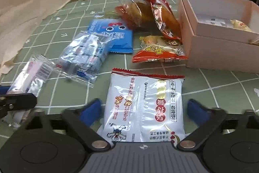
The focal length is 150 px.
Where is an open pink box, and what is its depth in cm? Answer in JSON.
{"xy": [232, 54], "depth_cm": 17.4}
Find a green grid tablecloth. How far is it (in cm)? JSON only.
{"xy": [232, 90], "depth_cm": 16.7}
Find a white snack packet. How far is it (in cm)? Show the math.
Location: (145, 106)
Endpoints: (105, 103), (183, 112)
Apparent size = √((183 - 105)² + (112 - 103)²) = 79 px
True size ≈ 6.6 cm
Depth = focal length · true size / apparent size = 150 · 6.6 / 79 = 12.5 cm
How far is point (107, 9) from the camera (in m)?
0.36
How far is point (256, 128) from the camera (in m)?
0.06
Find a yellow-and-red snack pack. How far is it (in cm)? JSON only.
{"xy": [158, 49], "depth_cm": 20.1}
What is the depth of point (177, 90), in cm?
13.2
